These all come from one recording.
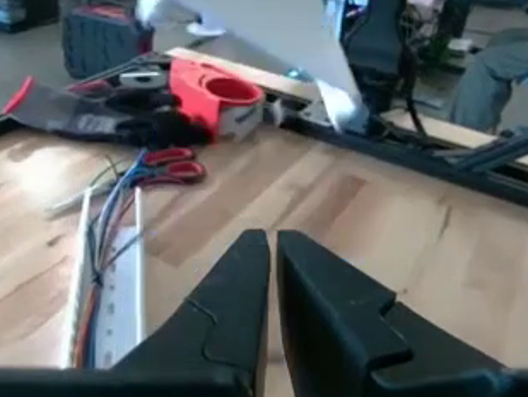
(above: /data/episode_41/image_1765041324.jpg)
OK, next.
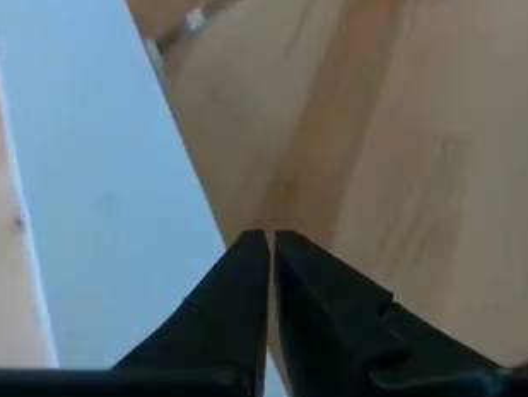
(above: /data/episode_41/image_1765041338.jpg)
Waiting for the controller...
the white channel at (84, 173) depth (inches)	6.0
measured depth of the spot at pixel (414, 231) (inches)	8.8
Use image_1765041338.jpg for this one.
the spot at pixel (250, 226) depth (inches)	8.6
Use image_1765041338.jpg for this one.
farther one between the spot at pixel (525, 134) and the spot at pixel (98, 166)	spot at pixel (525, 134)
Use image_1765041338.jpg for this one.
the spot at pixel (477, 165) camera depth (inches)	9.5
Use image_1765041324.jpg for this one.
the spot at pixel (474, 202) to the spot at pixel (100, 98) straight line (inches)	19.4
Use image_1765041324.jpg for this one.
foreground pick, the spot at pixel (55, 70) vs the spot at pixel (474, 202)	spot at pixel (474, 202)
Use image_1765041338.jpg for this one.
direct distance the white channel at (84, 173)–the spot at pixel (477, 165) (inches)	6.6
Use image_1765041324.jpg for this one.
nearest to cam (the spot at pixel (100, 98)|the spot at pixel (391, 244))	spot at pixel (391, 244)
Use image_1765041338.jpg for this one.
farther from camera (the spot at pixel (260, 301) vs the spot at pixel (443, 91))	spot at pixel (443, 91)
